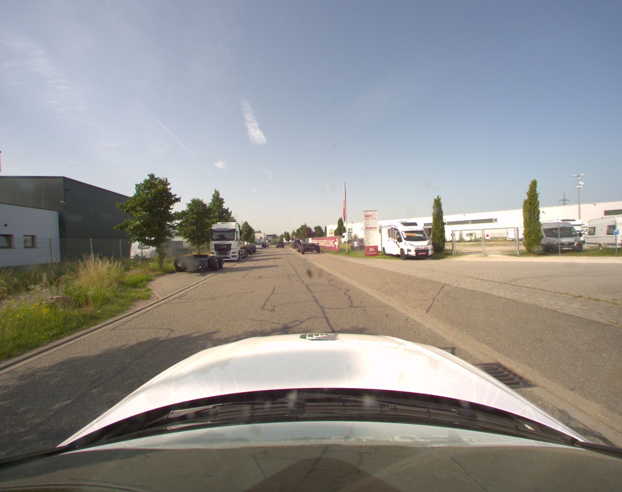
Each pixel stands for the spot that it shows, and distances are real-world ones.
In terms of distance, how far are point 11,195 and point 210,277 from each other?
26.9m

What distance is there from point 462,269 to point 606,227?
15.8 meters

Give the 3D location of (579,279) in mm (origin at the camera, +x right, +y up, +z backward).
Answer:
(8167, -992, -7048)

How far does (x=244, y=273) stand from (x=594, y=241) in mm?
26413

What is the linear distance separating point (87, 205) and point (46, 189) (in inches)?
136

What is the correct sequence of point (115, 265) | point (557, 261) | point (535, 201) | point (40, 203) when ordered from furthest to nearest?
point (40, 203)
point (535, 201)
point (557, 261)
point (115, 265)

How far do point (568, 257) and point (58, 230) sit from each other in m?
41.6

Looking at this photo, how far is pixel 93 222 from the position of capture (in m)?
27.5

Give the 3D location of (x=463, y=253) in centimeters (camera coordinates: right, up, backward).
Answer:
(1383, -64, -2114)

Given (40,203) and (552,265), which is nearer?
(552,265)

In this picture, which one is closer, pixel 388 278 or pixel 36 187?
pixel 388 278

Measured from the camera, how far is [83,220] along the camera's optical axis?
86.0 ft

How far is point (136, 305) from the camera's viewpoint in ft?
22.4

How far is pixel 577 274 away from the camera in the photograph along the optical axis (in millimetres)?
7856

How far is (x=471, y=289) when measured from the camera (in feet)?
21.5

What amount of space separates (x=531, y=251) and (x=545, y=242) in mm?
2893

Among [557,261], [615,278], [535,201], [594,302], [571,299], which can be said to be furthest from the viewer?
[535,201]

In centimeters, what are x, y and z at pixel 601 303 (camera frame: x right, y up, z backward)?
(580, -113, -461)

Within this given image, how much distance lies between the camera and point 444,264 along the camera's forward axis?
40.8 feet

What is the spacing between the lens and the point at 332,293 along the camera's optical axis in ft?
23.8

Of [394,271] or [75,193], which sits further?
[75,193]

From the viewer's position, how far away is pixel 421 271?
10731 millimetres

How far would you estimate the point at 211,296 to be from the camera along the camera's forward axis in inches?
293
